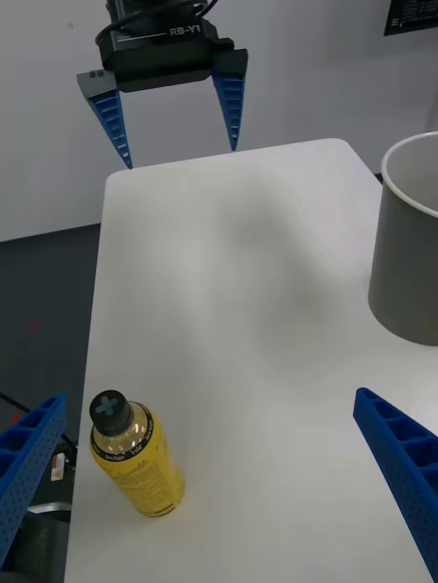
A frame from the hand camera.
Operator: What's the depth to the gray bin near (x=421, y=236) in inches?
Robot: 17.0
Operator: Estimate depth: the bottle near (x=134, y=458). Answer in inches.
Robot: 12.7
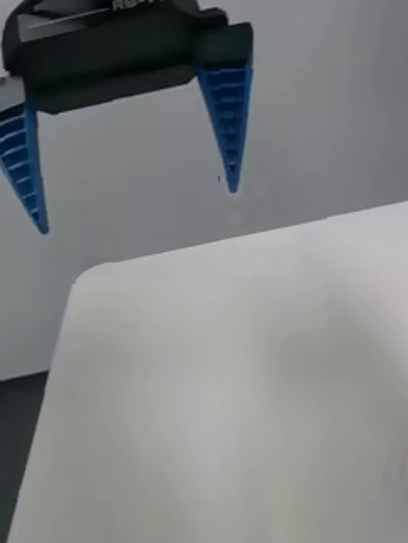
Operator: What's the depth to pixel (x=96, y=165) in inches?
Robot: 68.7
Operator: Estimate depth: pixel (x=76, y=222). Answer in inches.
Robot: 71.4
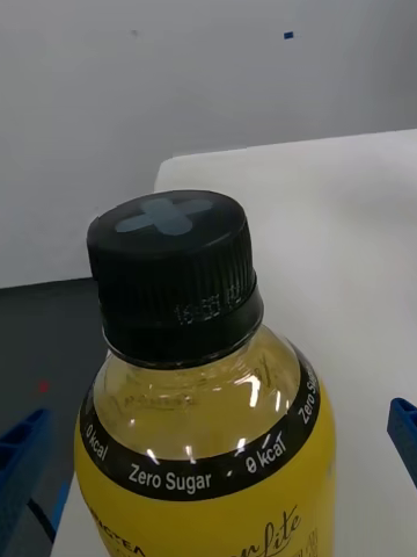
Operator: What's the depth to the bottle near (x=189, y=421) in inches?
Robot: 3.4
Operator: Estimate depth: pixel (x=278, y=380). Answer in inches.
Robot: 3.7
